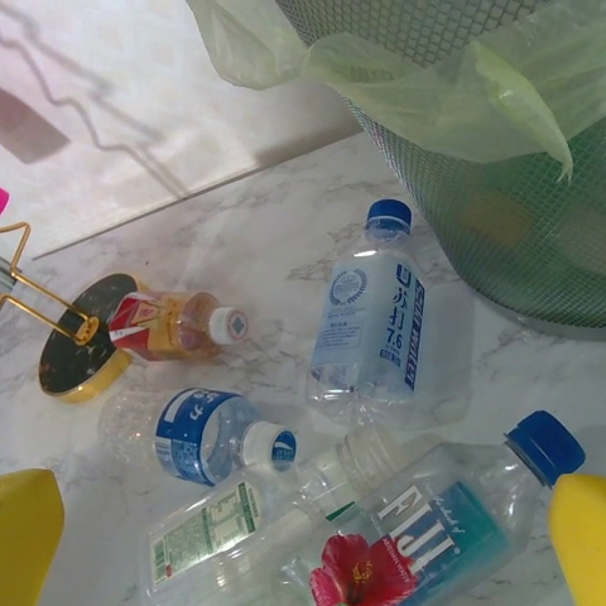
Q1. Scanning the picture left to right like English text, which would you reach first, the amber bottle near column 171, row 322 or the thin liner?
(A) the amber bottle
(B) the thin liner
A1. A

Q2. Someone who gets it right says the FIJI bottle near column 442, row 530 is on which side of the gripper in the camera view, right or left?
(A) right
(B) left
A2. A

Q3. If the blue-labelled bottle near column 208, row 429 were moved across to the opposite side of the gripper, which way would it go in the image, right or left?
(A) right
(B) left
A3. A

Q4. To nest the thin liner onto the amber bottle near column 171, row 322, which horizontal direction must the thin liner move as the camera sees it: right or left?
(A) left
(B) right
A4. A

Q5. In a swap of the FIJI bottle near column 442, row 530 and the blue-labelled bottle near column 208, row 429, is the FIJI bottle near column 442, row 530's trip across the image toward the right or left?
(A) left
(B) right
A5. A

